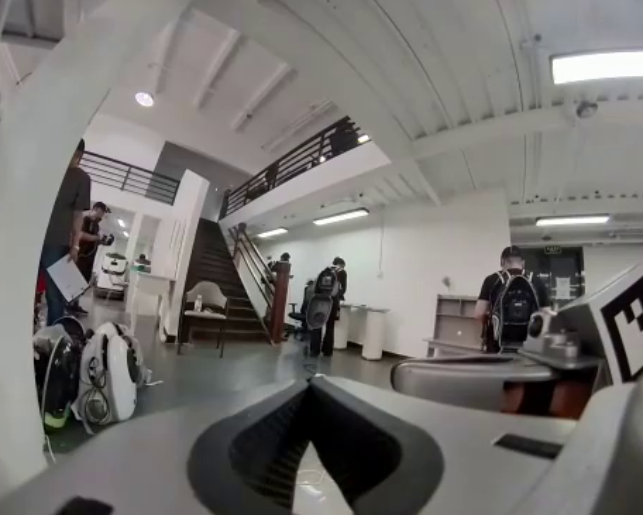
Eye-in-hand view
What is the true 3D distance from the surface at (392, 244) to the surface at (126, 195)?
=> 5.66m
camera-to-surface at (484, 209) minus camera-to-surface at (310, 462)?
=> 1.52m
Let me check the distance from the surface at (484, 209) to the surface at (131, 122).
=> 7.17m
